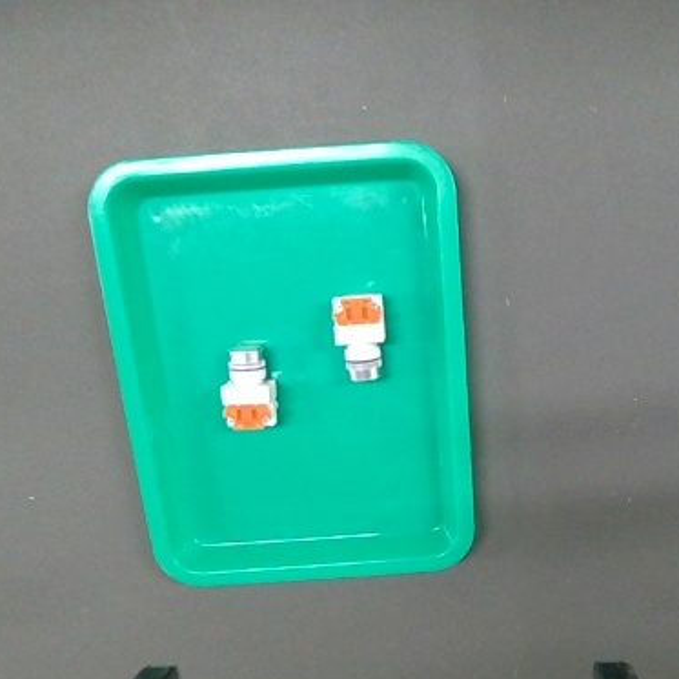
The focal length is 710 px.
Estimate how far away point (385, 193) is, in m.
0.524
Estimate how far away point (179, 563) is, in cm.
57.8
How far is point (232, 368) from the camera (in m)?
0.537
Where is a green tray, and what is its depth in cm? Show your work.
Pixel: (224, 250)
Endpoints: (269, 151), (298, 578)
Apparent size = sqrt((298 - 269)^2 + (578 - 151)^2) = 428 px
True size: about 32.9 cm
Depth = focal length * true size / apparent size = 710 * 32.9 / 428 = 54.6 cm
